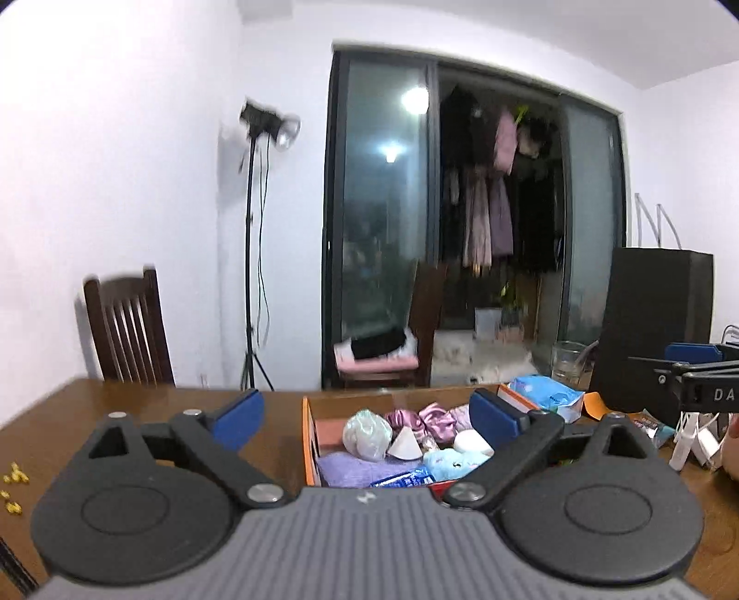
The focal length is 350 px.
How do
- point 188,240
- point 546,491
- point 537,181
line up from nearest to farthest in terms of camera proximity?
point 546,491, point 188,240, point 537,181

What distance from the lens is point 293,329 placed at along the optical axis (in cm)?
186.5

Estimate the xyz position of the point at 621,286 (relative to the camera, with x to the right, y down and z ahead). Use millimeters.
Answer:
(516, -46, 564)

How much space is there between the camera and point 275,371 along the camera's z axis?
1.888 m

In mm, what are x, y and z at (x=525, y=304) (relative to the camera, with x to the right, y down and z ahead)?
(1735, -50, 3525)

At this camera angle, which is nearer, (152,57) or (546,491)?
(546,491)

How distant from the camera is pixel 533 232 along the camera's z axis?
3090mm

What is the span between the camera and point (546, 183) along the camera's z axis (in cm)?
298.1

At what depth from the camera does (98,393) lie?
52.7cm

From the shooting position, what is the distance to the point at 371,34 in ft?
5.368

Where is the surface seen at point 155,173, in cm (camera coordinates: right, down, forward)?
(-73.4, -46.8, 95.8)

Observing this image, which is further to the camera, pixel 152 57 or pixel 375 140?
pixel 375 140

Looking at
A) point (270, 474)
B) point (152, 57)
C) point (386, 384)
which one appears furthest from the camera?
point (386, 384)

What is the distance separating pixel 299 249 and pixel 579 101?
2.352 metres

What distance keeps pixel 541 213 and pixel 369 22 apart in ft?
7.867

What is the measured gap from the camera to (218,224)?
67.14 inches

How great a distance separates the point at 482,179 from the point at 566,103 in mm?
1144

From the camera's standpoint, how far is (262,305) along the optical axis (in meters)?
1.809

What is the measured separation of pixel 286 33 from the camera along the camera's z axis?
1566mm

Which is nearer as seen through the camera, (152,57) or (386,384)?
(152,57)

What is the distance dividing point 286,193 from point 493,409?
1.808 m

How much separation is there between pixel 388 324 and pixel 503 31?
2.264m

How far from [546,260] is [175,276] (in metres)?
3.223
